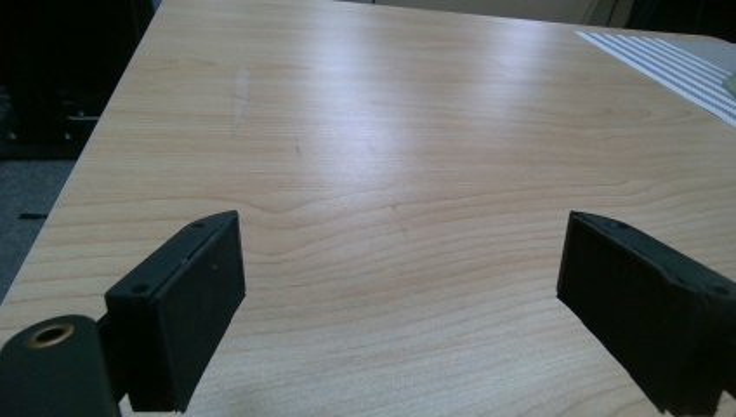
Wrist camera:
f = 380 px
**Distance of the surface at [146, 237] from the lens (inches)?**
6.1 inches

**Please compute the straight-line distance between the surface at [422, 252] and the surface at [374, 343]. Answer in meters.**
0.050 meters

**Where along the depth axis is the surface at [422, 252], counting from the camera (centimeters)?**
17.0 centimeters

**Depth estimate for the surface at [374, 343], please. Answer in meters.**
0.136 meters

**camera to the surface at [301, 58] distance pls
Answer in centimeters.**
30.6 centimeters

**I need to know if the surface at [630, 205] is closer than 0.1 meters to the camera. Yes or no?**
no

